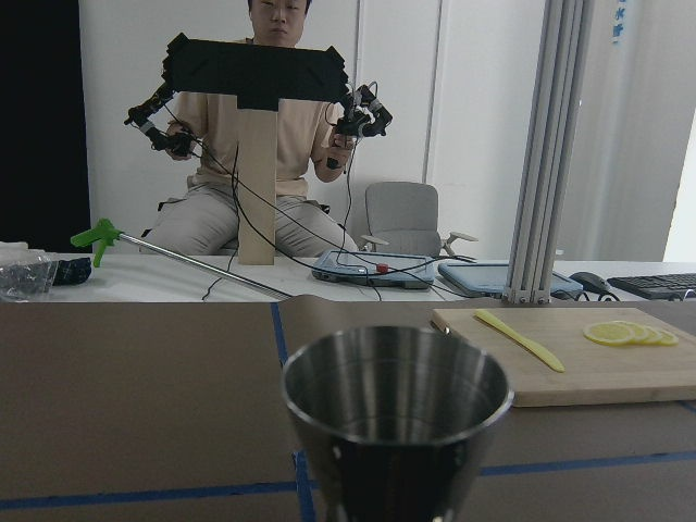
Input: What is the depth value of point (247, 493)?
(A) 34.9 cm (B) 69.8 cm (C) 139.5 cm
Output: A
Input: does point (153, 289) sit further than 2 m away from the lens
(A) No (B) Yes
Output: A
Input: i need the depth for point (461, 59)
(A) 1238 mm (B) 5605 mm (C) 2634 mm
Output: C
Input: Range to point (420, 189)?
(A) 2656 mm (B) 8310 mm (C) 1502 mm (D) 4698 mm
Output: A
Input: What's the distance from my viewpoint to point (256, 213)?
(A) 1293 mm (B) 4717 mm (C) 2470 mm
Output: A
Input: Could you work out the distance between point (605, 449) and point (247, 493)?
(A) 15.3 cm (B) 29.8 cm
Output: B
